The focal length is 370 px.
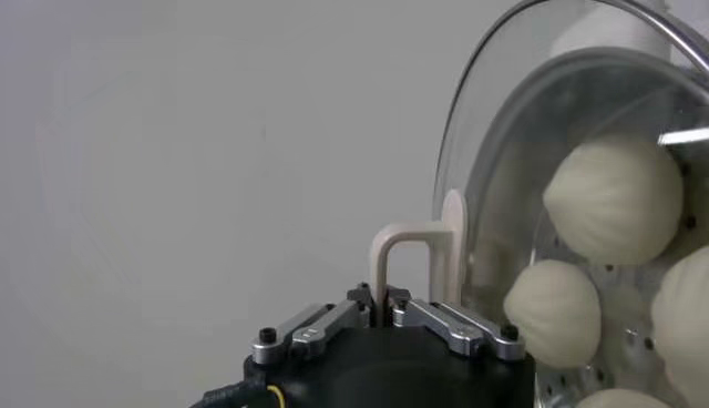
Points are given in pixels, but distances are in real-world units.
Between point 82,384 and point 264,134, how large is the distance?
1.534 feet

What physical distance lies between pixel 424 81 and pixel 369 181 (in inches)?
6.48

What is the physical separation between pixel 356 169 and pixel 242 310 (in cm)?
26.9

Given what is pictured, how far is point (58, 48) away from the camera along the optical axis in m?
0.534

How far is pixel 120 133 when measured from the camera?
1.759 feet

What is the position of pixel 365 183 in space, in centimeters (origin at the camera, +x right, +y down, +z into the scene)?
(1.0, -3.5, 53.1)

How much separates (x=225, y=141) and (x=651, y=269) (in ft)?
1.660

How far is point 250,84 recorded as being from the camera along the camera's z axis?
528 millimetres

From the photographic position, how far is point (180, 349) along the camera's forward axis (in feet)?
1.780

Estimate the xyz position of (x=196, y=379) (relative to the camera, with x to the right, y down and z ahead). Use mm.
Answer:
(-243, 258, 542)

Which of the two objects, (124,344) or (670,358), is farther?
(124,344)

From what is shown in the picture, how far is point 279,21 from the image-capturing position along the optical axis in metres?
0.520

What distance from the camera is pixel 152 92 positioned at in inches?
20.98

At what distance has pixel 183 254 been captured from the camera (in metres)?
0.539

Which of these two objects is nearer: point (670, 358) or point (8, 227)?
point (670, 358)

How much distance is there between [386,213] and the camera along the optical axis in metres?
0.532
